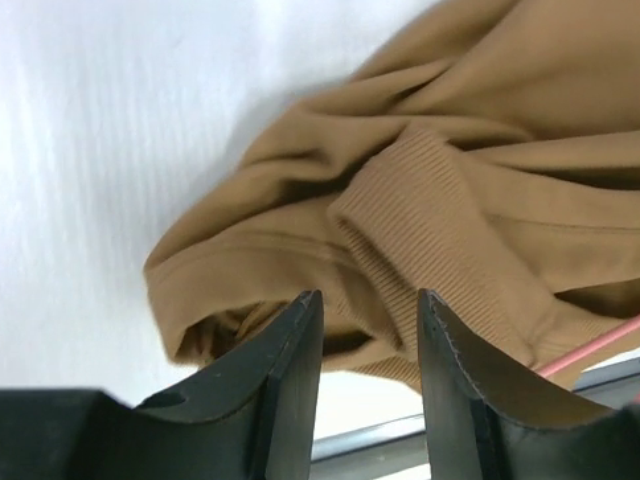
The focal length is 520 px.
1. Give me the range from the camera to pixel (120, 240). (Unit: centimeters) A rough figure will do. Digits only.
18
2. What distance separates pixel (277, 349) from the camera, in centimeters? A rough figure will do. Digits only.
10
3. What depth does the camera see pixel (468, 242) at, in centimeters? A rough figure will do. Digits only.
17
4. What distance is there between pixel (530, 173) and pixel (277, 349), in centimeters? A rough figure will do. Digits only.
13
